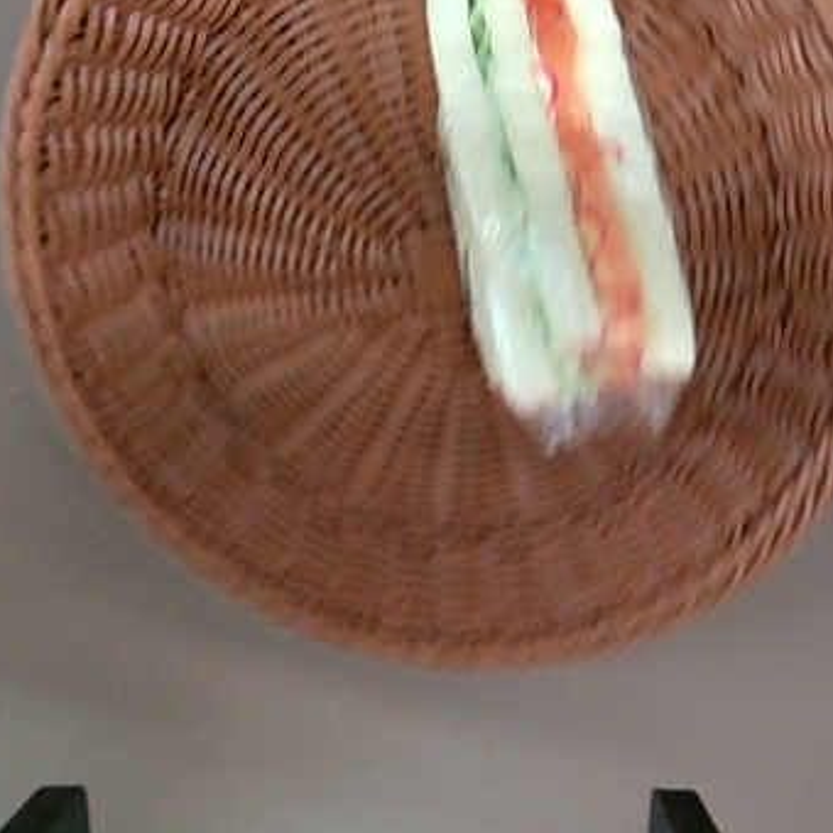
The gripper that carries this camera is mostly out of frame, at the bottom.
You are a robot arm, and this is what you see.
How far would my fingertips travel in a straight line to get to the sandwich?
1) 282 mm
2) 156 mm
2
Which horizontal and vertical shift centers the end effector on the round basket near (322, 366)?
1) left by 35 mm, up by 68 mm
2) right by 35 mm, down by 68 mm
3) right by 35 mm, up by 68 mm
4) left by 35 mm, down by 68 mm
1
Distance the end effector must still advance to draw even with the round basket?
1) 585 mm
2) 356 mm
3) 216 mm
3
